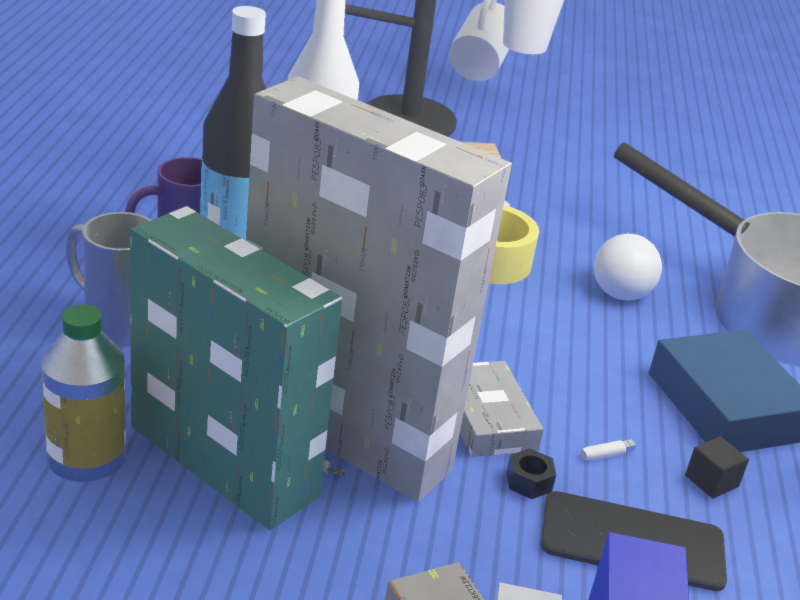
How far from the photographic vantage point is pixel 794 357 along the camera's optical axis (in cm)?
124.3

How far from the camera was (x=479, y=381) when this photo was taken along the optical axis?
1113 millimetres

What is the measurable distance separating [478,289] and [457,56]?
845 mm

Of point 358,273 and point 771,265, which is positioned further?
point 771,265

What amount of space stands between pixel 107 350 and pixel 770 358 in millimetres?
647

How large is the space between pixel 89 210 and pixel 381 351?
52.9cm

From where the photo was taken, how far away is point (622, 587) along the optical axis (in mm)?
831

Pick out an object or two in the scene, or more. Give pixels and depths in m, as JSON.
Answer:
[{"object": "nut", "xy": [537, 477], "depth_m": 1.018}, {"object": "bottle", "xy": [84, 399], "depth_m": 0.929}]

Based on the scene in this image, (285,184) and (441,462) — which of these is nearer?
(285,184)

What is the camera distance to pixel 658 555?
863 mm

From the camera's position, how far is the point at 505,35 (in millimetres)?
1530

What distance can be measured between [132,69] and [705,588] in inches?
43.52

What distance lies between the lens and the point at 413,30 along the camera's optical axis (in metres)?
1.56

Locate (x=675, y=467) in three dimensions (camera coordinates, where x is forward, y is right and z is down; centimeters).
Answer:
(108.4, 25.3, 15.4)

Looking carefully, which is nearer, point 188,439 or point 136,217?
point 188,439

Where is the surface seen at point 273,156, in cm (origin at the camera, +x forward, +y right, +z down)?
(93.8, -10.1, -11.4)

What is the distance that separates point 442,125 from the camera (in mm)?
1611

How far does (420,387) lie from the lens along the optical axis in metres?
0.95
